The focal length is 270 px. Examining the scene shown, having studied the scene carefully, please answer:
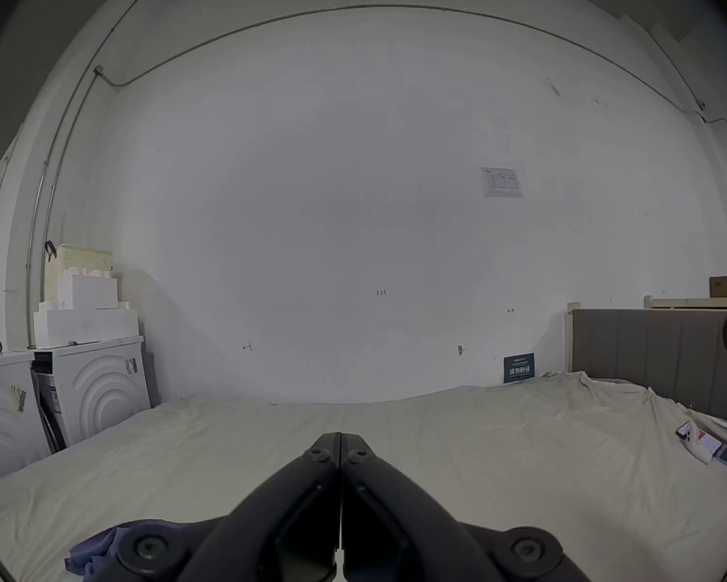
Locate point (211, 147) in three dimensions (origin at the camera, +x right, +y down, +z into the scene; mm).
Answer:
(-842, -846, 1265)

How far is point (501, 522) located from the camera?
0.317 meters

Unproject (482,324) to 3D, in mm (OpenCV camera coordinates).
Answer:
(543, 145, 1169)

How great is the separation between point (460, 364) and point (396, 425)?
0.495 meters

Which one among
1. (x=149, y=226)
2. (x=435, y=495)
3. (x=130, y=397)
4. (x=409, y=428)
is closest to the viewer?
(x=435, y=495)

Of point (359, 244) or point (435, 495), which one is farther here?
point (359, 244)

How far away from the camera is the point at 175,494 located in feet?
1.260

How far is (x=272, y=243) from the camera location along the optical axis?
3.980 feet

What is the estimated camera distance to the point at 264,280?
120.1cm

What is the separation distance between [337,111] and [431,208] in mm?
723

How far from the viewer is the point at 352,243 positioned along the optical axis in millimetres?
1205

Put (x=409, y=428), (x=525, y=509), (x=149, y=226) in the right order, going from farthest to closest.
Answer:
1. (x=149, y=226)
2. (x=409, y=428)
3. (x=525, y=509)

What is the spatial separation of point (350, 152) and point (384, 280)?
2.127 feet

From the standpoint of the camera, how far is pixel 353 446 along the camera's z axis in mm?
91

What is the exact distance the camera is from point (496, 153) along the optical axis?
1225 mm

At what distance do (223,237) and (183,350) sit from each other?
62.9 centimetres

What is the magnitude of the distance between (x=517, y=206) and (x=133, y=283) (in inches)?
84.75

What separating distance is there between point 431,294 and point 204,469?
1.065 meters

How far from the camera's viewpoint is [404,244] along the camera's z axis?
3.939 ft

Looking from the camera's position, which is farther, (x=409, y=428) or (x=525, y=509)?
(x=409, y=428)

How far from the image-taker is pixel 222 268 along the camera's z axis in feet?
3.975

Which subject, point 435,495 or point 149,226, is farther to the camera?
point 149,226

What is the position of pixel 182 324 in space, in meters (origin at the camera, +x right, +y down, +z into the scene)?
(-0.936, 0.157, 1.197)
